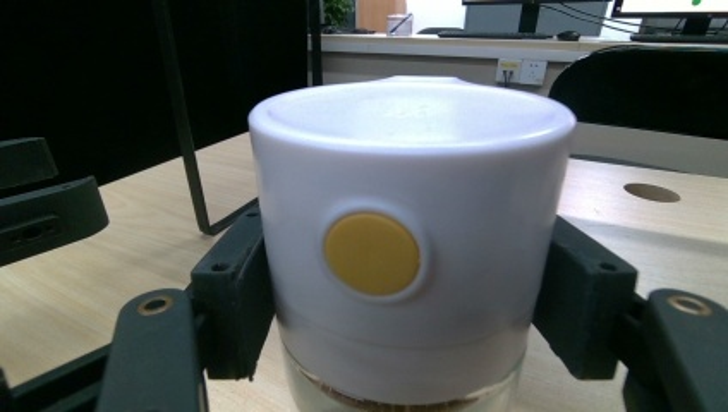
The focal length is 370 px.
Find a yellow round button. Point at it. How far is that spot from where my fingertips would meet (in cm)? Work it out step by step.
Where the fingertips would meet: pixel (392, 226), depth ≈ 11.2 cm
Yellow round button: pixel (370, 248), depth ≈ 5.8 cm
Forward = object depth - fingertip depth = 5.8 - 11.2 = -5.4 cm
Right of the fingertips ≈ -0.8 cm
Down from the fingertips ≈ 0.0 cm
Straight-line distance = √(forward² + right² + down²) = √((-5.4)² + (-0.8)² + 0.0²) = 5.5 cm
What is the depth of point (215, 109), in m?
1.555
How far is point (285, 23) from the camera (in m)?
1.349
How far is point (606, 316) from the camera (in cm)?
7.0
